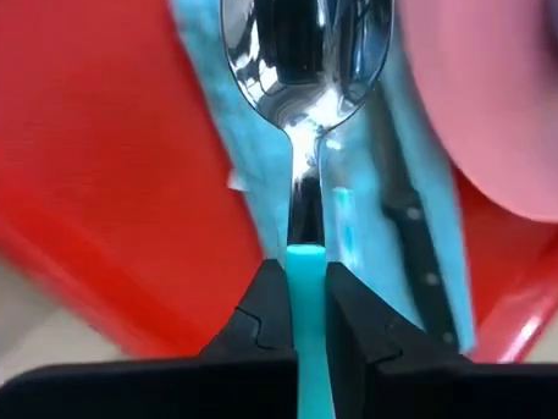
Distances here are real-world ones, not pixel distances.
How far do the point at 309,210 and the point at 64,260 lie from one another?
0.112 metres

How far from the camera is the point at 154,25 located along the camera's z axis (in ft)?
0.545

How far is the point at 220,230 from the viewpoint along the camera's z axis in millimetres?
186

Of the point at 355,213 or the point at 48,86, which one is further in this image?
the point at 355,213

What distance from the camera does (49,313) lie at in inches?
6.48

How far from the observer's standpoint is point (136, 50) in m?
0.164

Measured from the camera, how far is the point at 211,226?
185 mm

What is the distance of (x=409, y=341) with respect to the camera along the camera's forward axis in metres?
0.064

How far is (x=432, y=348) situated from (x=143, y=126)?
0.146m

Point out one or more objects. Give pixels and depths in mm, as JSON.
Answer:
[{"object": "spoon", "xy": [308, 48], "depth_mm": 97}, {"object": "napkin", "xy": [206, 77], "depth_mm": 174}]

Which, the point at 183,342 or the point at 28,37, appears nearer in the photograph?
the point at 28,37

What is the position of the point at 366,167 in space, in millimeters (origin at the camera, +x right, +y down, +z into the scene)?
(45, -21, 205)

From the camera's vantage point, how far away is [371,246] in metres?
0.208

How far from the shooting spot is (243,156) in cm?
18.2

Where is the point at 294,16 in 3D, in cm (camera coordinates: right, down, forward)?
(0.4, -4.7, 9.6)

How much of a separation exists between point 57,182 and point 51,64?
46 millimetres

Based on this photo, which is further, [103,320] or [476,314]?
[476,314]

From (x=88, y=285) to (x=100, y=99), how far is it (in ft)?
0.248
